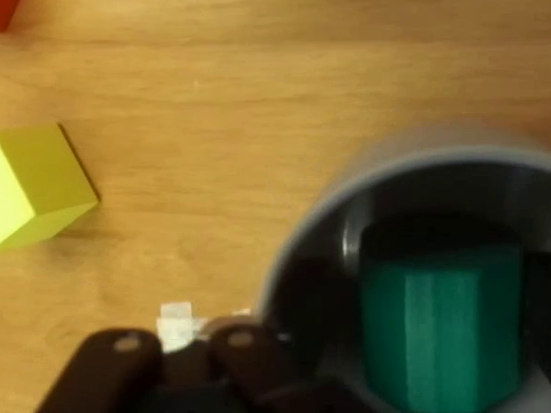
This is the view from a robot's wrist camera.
The wooden table at 216,78 is less than 530 millimeters from camera, true?
yes

the camera and the green block at 442,332 less than 100 millimeters apart?
no

which is deeper point 364,77 or point 134,127
point 134,127

I want to know how far point 26,357 is from the camera. (Unit: mm) Roughly is fine. Number only.
273

Of point 489,322 and the yellow block at 21,188, which one is farther from the camera?
yellow block at 21,188

Of point 284,32 and point 13,44, is the latter farther from the camera?
yes

Estimate how far from the lens point 299,160 is. (Unit: mm) Roughly is fine. Number only.
218

